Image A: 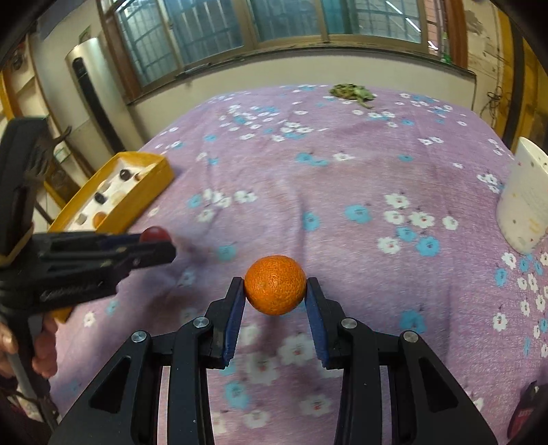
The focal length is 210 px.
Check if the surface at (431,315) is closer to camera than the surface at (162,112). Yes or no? Yes
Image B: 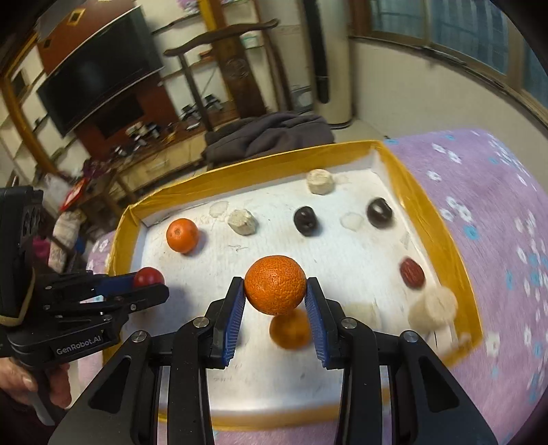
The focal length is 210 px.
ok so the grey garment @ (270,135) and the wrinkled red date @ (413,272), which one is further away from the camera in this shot The grey garment
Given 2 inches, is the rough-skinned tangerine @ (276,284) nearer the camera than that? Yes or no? No
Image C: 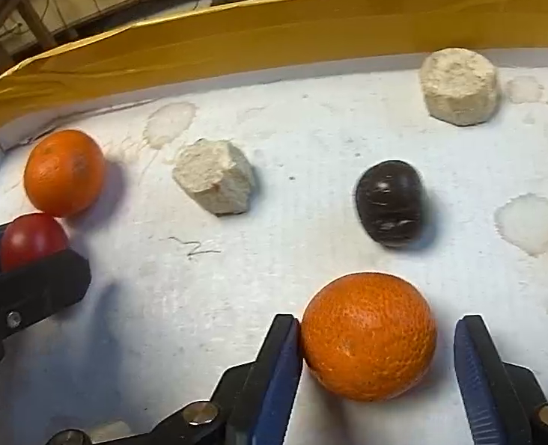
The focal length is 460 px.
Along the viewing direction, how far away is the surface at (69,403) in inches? Approx. 5.8 inches
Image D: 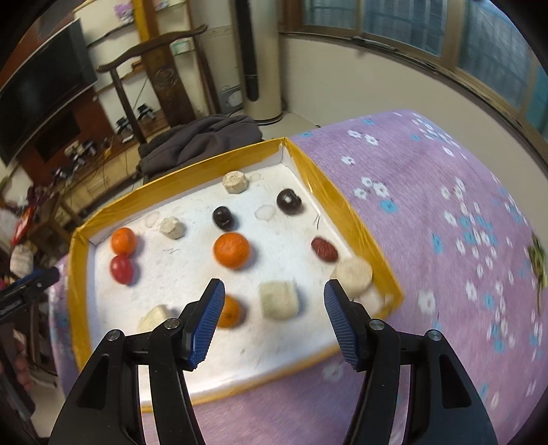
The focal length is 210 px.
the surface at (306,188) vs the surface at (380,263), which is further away The surface at (306,188)
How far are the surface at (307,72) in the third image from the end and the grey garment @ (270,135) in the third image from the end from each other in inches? Approx. 51.4 inches
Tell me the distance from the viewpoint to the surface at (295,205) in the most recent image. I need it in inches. Approx. 8.7 inches
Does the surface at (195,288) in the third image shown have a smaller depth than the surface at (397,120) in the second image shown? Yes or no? Yes
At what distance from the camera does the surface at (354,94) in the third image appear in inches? Approx. 6.7 inches
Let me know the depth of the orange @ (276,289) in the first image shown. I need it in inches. Approx. 4.0 inches
